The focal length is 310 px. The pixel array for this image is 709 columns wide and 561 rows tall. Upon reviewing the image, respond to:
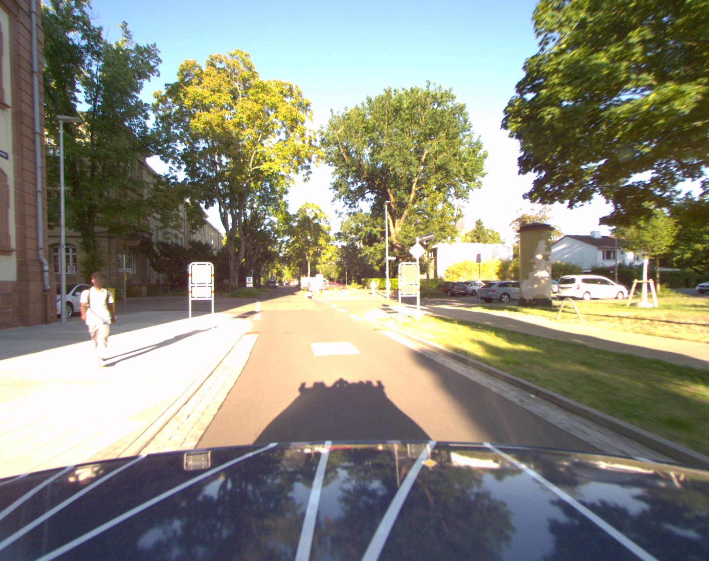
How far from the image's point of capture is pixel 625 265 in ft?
152

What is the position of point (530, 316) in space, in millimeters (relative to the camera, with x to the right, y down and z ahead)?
(6993, 1468, 13032)

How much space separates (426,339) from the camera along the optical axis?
29.7ft

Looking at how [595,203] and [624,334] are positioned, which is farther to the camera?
[595,203]

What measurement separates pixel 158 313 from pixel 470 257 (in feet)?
120

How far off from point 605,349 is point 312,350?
6.64 meters

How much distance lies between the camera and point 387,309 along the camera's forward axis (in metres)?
18.3

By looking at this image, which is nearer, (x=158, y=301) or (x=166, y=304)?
(x=166, y=304)

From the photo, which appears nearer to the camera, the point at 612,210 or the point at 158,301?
the point at 612,210

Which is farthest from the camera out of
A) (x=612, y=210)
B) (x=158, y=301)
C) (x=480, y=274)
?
(x=480, y=274)

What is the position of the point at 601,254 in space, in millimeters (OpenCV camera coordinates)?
(34614, -3602, 46910)

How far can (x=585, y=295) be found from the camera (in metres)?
22.7

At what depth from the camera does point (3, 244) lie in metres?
8.32

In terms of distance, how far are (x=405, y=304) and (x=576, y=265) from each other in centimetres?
3037

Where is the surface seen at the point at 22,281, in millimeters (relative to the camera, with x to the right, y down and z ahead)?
(-10426, 39, 8767)

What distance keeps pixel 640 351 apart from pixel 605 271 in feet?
143

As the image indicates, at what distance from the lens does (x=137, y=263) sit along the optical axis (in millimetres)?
32085

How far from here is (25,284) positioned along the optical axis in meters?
8.82

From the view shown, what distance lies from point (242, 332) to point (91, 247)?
2130 cm

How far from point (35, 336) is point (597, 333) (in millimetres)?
16096

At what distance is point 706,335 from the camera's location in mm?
8239

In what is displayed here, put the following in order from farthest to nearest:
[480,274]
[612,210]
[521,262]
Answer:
[480,274], [521,262], [612,210]

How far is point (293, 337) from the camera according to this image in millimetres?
9369
